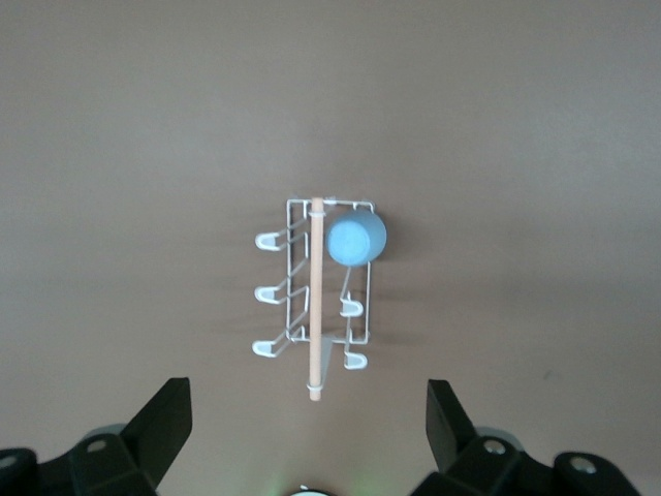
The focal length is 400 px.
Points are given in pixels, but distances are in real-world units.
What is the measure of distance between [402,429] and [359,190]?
414 millimetres

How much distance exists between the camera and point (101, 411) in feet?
2.415

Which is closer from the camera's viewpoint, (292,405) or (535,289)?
(535,289)

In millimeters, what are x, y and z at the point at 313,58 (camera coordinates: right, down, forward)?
(-30, -288, 591)

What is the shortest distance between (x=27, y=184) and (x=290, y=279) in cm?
47.2

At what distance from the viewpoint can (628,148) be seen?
575mm

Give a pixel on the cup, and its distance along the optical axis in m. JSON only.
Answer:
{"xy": [355, 237], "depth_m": 0.469}

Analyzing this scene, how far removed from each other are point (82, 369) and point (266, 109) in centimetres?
57.2

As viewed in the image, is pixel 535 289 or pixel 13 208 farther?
pixel 13 208

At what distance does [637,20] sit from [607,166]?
0.196 m

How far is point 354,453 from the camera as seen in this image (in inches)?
27.77

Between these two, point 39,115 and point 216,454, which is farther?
point 216,454

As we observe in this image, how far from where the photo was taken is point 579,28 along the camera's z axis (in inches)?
21.75

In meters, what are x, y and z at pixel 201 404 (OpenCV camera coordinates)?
(-0.237, 0.273, 0.716)

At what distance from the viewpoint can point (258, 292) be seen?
0.502 meters

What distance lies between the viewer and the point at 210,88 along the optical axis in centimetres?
61.3

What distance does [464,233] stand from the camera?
0.618 m

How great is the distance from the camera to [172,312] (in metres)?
0.687
